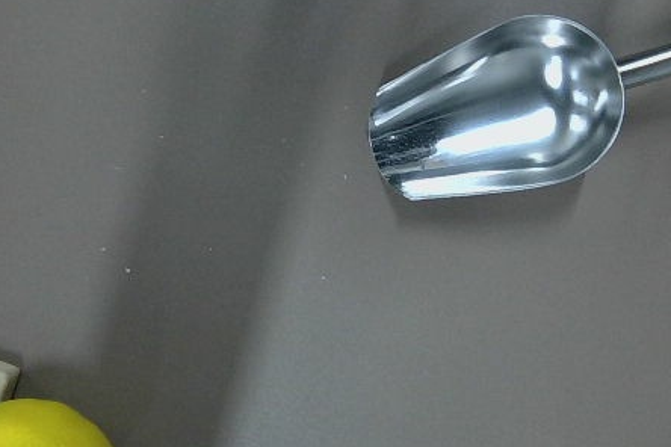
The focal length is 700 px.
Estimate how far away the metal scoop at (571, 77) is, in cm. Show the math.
Actual size ≈ 8.4 cm
Edge pixels: (541, 15), (607, 148)
Size in pixels = √((607 - 541)² + (148 - 15)²) = 148 px
Distance = focal length × actual size / size in pixels = 700 × 8.4 / 148 = 39.7 cm
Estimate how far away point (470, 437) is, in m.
0.421
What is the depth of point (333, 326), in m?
0.423
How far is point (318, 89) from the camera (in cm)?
43.1
